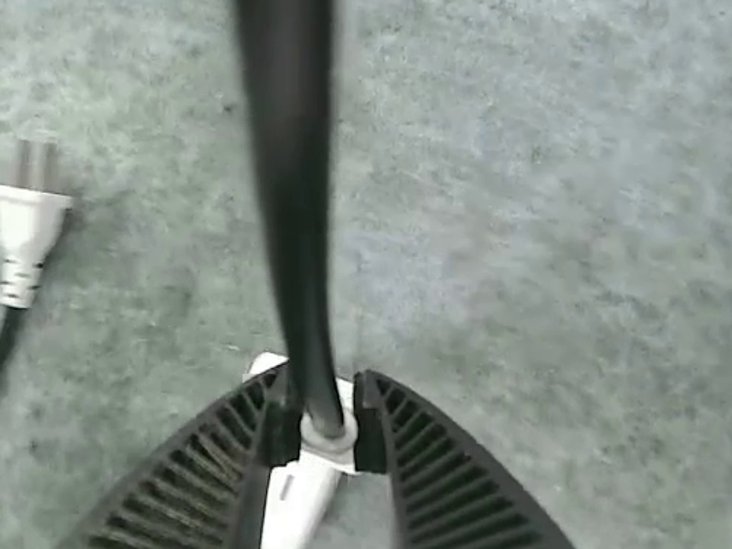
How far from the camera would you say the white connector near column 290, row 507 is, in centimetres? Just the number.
18.6
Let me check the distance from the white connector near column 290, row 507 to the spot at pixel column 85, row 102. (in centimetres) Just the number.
18.2
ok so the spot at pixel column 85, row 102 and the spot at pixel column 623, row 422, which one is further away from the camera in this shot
spot at pixel column 85, row 102
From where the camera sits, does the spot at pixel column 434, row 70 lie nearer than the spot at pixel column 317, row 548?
nope
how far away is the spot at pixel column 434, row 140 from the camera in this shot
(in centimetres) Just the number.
23.3
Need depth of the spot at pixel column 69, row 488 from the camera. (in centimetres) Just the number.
21.8
